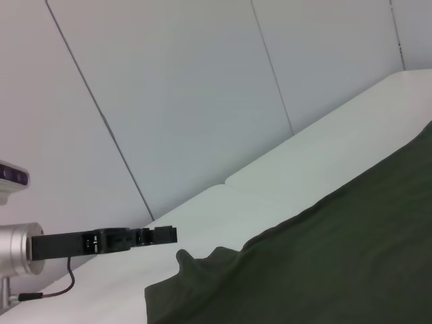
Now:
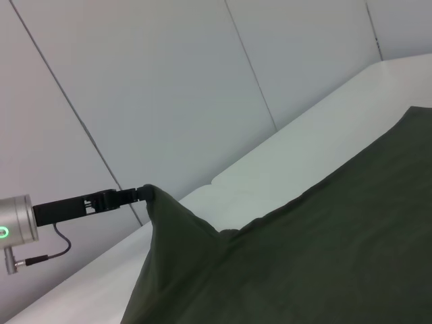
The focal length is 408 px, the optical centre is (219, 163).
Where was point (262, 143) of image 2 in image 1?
[278, 147]
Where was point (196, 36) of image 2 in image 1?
[218, 37]
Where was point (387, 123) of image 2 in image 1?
[406, 136]
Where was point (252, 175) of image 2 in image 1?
[267, 180]
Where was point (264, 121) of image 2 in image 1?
[281, 124]
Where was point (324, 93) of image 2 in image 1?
[343, 99]
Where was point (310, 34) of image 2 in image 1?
[333, 39]
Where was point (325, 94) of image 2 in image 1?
[344, 100]
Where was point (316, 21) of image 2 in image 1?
[340, 26]
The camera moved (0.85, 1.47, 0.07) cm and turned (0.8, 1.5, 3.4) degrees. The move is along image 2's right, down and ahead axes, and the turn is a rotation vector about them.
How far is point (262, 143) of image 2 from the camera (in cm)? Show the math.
In image 1: (278, 147)
Lens distortion: small
Without the rotation = (278, 147) rotated by (-0.8, -1.5, -3.4) degrees = (266, 150)
Parallax in y = 150 - 143 = 7 px, too small to triangulate
Estimated depth ≈ 92.7 cm
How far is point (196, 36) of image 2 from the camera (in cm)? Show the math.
In image 1: (218, 37)
Lens distortion: small
Without the rotation = (218, 37) rotated by (-0.8, -1.5, -3.4) degrees = (200, 44)
Parallax in y = 44 - 36 = 8 px, too small to triangulate
Estimated depth ≈ 83.4 cm
